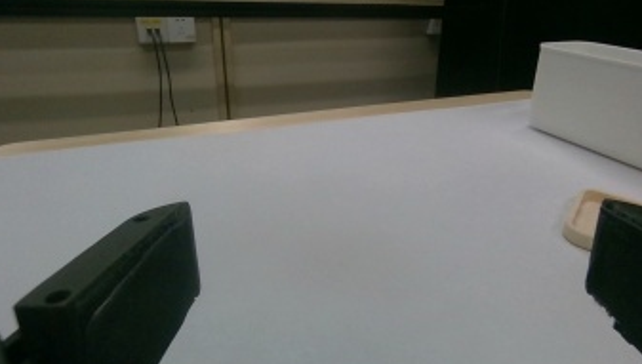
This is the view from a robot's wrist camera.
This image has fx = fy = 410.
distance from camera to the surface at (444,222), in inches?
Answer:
~12 in
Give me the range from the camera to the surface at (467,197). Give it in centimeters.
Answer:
~33 cm
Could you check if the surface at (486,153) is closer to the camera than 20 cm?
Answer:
nope
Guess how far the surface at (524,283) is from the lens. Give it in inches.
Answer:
~9 in
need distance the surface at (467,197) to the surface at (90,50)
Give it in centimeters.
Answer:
~131 cm
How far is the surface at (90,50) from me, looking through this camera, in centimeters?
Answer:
~128 cm
